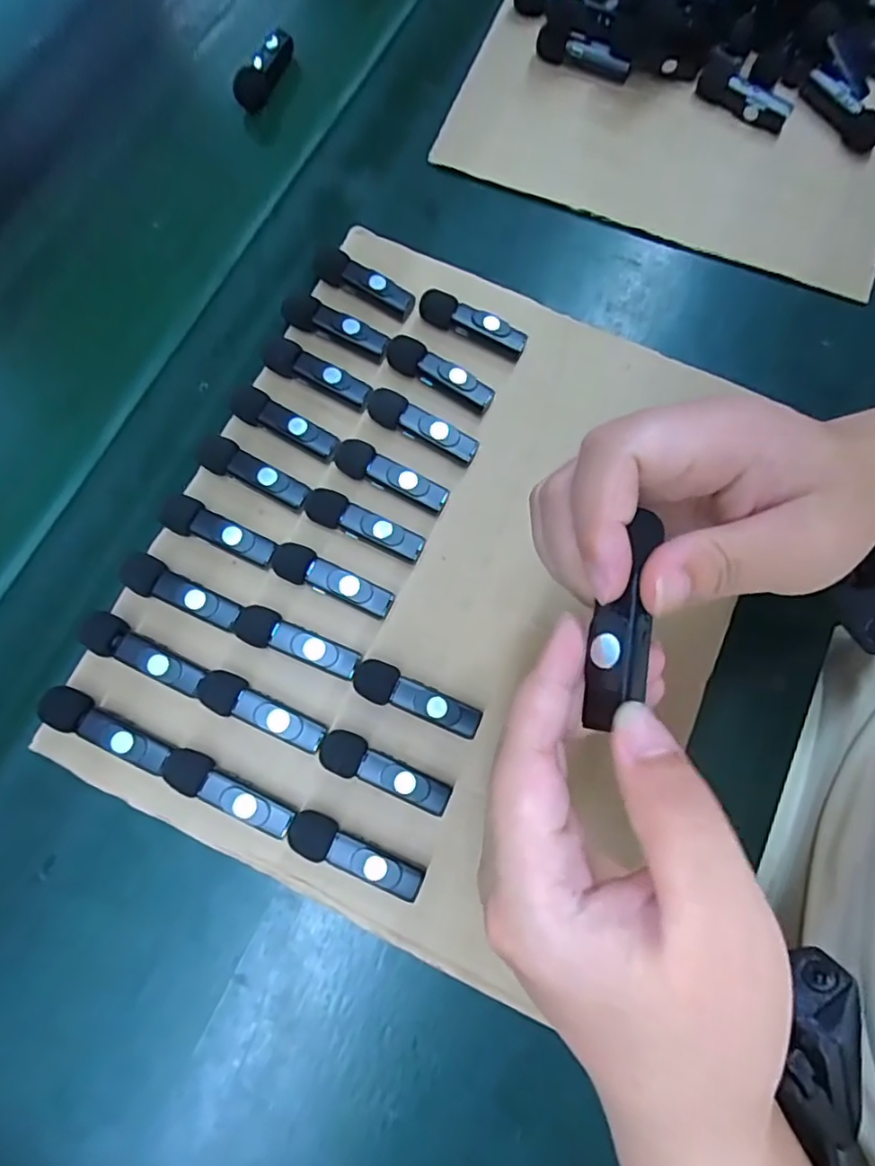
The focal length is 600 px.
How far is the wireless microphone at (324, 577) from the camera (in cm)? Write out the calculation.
Opposite edges: (273, 552), (389, 610)
Physical span parallel to the image plane ≈ 6.7 cm
Apparent span = √((389 - 273)² + (610 - 552)²) = 130 px
Depth = focal length × physical span / apparent span = 600 × 6.7 / 130 = 30.9 cm
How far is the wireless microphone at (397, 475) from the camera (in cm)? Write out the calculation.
Opposite edges: (336, 450), (447, 500)
Physical span parallel to the image plane ≈ 6.6 cm
Apparent span = √((447 - 336)² + (500 - 450)²) = 122 px
Depth = focal length × physical span / apparent span = 600 × 6.6 / 122 = 32.5 cm
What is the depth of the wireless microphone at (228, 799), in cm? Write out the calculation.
Opposite edges: (164, 761), (292, 822)
Physical span parallel to the image plane ≈ 6.7 cm
Apparent span = √((292 - 164)² + (822 - 761)²) = 142 px
Depth = focal length × physical span / apparent span = 600 × 6.7 / 142 = 28.3 cm
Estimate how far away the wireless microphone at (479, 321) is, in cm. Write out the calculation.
Opposite edges: (419, 302), (525, 347)
Physical span parallel to the image plane ≈ 6.7 cm
Apparent span = √((525 - 419)² + (347 - 302)²) = 115 px
Depth = focal length × physical span / apparent span = 600 × 6.7 / 115 = 35.0 cm
